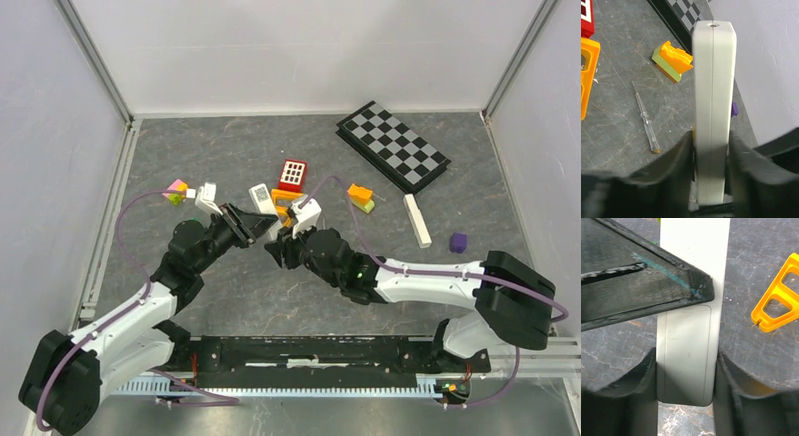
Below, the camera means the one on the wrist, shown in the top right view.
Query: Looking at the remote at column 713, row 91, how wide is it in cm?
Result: 1.9 cm.
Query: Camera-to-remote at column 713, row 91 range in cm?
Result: 9.8 cm.
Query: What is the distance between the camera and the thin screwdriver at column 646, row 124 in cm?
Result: 34.4 cm.
